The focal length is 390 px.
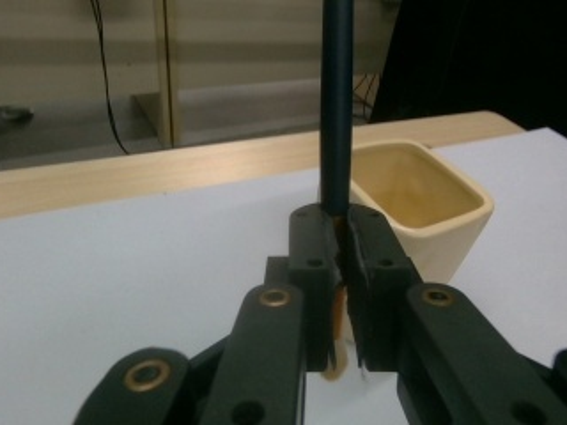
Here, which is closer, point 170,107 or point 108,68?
point 108,68

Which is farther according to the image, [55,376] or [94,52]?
[94,52]

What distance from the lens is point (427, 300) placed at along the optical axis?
69 millimetres

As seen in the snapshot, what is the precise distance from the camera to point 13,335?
0.776 feet

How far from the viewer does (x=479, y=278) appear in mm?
325

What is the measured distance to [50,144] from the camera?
4.768 ft

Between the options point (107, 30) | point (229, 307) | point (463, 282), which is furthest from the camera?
point (107, 30)

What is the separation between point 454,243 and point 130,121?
1613mm

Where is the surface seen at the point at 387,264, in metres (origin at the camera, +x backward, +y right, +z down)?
(-0.077, 0.021, 0.011)

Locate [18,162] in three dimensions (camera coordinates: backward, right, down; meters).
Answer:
(-1.373, -0.926, -0.177)

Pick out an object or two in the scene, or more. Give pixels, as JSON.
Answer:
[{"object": "dark handle", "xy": [335, 98]}]

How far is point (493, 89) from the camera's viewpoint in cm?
122.7

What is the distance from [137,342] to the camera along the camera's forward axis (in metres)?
0.24

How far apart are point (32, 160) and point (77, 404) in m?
1.44

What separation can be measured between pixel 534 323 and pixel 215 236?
266mm

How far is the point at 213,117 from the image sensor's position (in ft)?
5.67

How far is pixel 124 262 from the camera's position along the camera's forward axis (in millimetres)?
288

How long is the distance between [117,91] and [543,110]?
4.402ft
